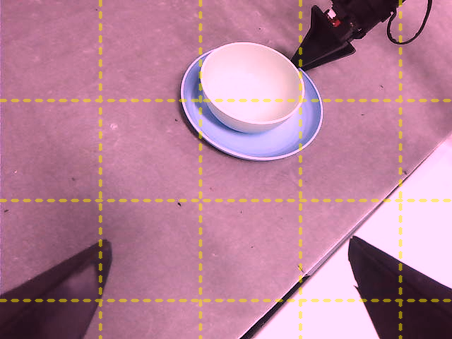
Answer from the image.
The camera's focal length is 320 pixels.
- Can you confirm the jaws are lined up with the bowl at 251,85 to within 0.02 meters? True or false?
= false
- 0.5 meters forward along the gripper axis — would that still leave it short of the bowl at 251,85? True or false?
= false
